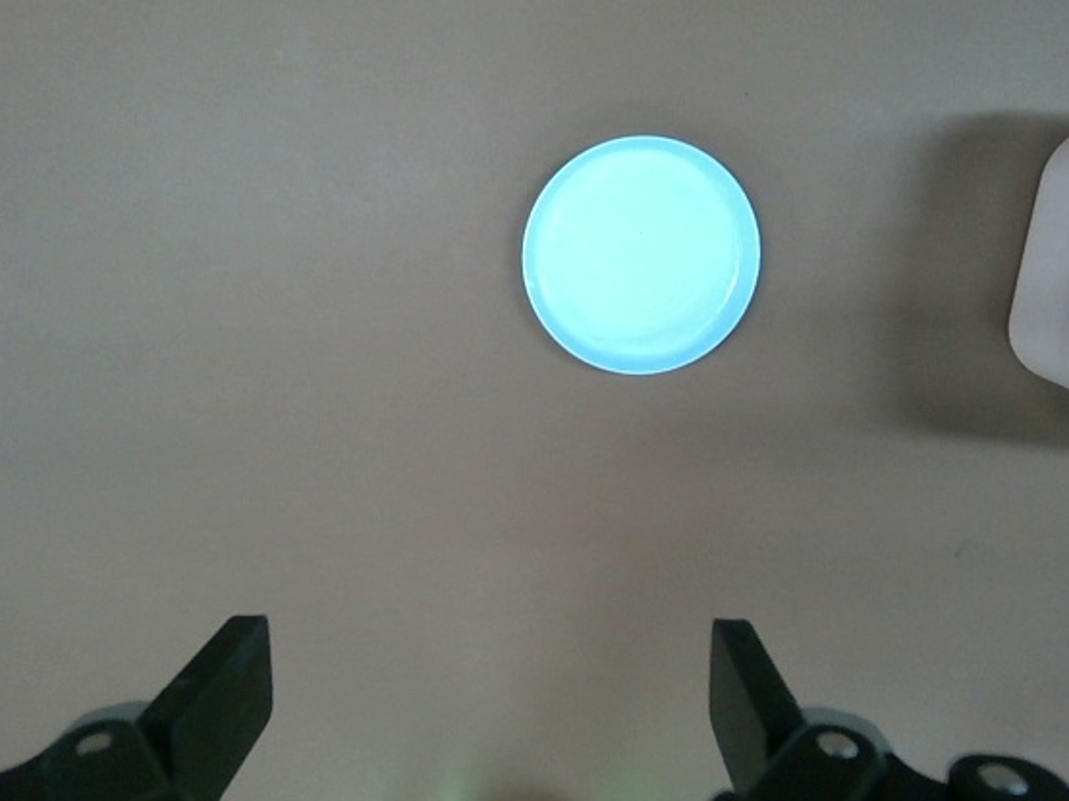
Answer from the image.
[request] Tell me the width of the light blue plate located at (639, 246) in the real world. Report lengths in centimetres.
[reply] 18.5
